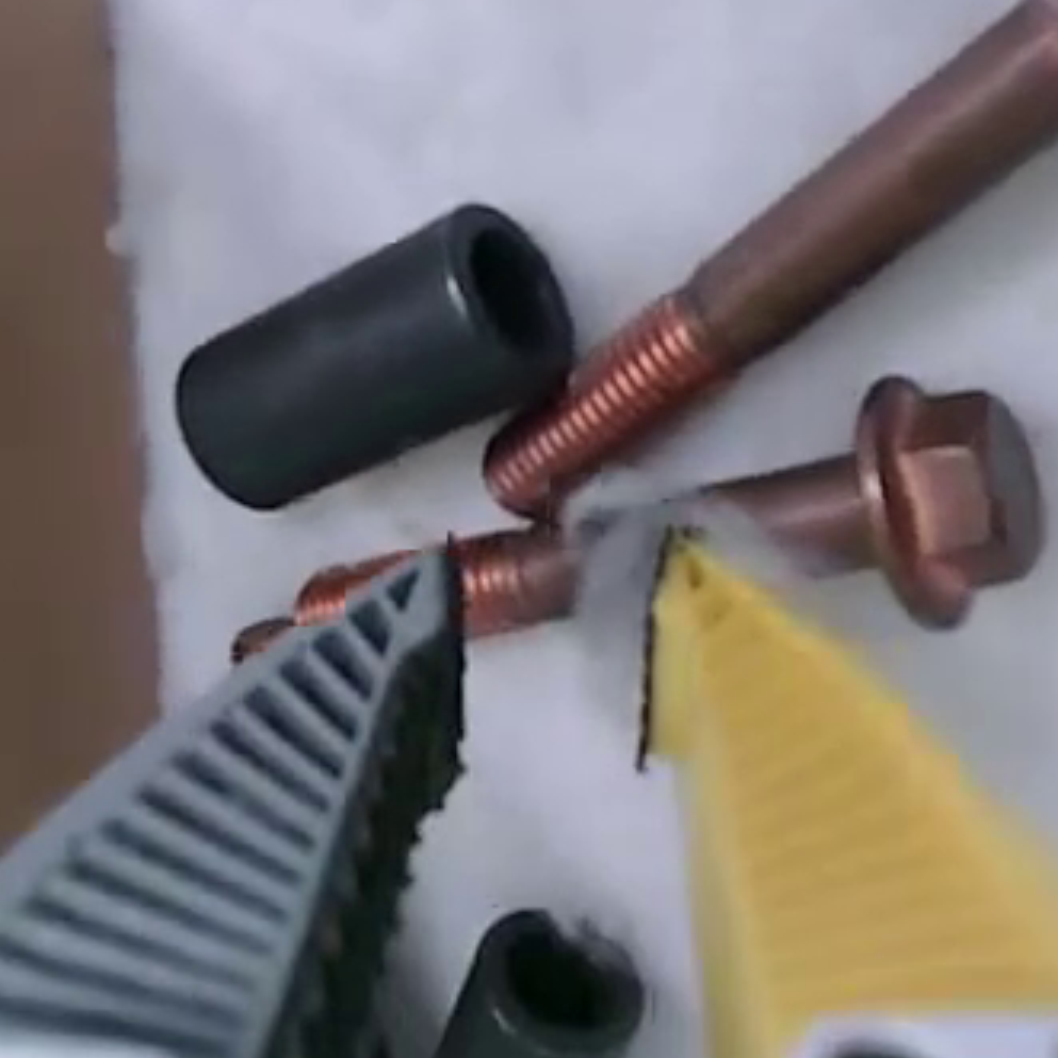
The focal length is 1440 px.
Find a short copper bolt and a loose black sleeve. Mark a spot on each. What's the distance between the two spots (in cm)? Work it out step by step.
Short copper bolt: pixel (909, 500), depth ≈ 11.8 cm
Loose black sleeve: pixel (372, 359), depth ≈ 13.2 cm
Offset across the image ≈ 4.7 cm
Depth offset = 13.2 - 11.8 = 1.4 cm
Straight-line distance = √(offset across the image² + depth offset²) = √(4.7² + 1.4²) = 4.9 cm
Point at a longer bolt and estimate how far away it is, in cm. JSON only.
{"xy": [909, 177], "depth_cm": 11.2}
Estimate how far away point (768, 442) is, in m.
0.14
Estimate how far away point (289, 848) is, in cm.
9.3
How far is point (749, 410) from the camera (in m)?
0.14
